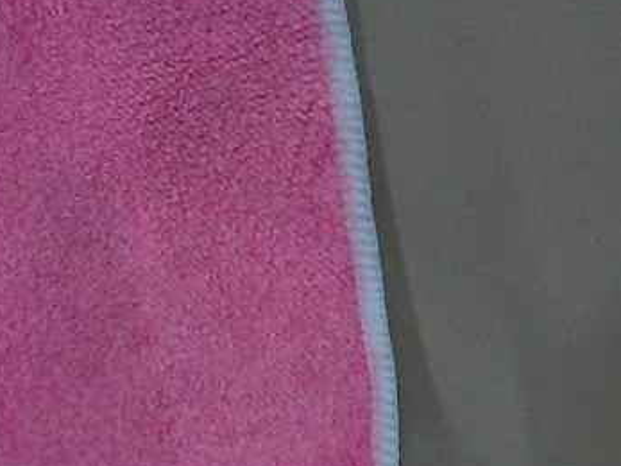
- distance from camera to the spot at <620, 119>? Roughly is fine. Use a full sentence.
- From the look of it, the spot at <620, 119> is 17cm from the camera.
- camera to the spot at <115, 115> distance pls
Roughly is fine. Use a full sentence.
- The camera's distance to the spot at <115, 115> comes out to 21cm.
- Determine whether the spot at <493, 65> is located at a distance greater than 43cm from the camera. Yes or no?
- no
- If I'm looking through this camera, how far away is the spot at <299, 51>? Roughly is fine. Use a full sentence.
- From the viewpoint of this photo, the spot at <299, 51> is 19cm away.
